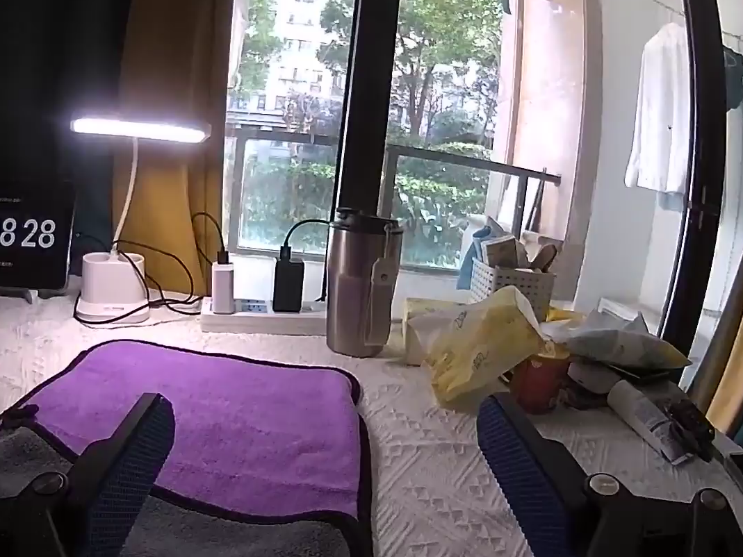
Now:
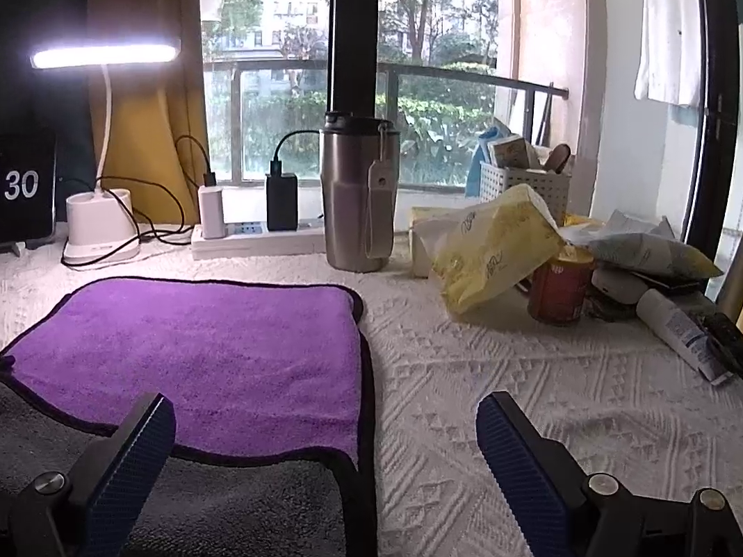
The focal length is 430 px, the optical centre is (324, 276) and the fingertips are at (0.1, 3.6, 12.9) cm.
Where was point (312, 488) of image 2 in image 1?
[324, 543]
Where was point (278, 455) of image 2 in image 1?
[291, 516]
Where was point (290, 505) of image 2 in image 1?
[307, 555]
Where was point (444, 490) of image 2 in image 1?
[430, 550]
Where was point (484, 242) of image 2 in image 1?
[472, 339]
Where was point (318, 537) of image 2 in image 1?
out of view
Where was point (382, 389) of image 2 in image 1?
[378, 465]
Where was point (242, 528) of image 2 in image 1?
out of view
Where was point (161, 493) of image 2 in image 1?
[191, 542]
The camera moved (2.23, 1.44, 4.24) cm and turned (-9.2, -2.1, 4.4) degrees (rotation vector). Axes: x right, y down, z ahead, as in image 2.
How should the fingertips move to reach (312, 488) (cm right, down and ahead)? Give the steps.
Match in image 1: (324, 543)
Lens distortion: too large to triangulate
Depth: about 16.8 cm
Right of the camera: about -0.5 cm
Down from the camera: about 9.1 cm
Offset = (right, down, depth) - fingertips = (-0.5, 9.1, 16.8) - (0.1, 3.6, 12.9) = (-0.6, 5.5, 3.9) cm
Would closing now pinch that exact spot? no
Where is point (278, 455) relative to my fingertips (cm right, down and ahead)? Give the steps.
Match in image 1: (291, 516)
Lens distortion: large, but it mostly cancels out here
With the camera's turn undone = (291, 516) rotated by (9.2, 2.1, -4.4) degrees = (323, 433)
Parallax in x = 323 - 278 = 45 px
Pixels from centre = 323 - 324 = -1 px
Depth = (focal length * move right - pixels from centre * move ahead) / parallax = (430 * 2.23 - (-1) * 4.24) / 45 = (958.9 - (-4.24)) / 45 = 963.14 / 45 = 21.4 cm
Right of the camera: about -2.5 cm
Down from the camera: about 9.5 cm
Offset = (right, down, depth) - fingertips = (-2.5, 9.5, 21.4) - (0.1, 3.6, 12.9) = (-2.6, 5.9, 8.5) cm
Would closing now pinch that exact spot? no
